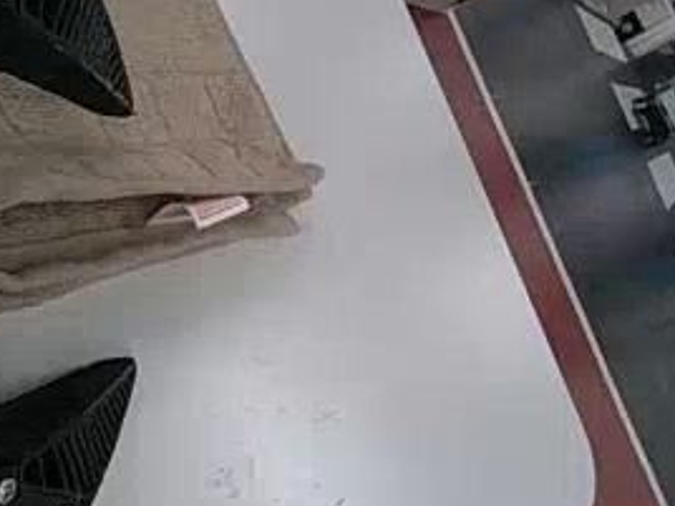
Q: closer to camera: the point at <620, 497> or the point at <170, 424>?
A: the point at <170, 424>
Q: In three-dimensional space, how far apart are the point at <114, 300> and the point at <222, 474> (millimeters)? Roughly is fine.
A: around 78 mm
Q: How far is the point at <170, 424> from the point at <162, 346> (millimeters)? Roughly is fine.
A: around 29 mm
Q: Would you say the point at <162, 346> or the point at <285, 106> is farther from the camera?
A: the point at <285, 106>
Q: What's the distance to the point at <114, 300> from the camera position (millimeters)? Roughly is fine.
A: around 205 mm
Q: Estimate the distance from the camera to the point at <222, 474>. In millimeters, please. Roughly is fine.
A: around 212 mm
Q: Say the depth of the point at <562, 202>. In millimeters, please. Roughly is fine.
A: around 3349 mm
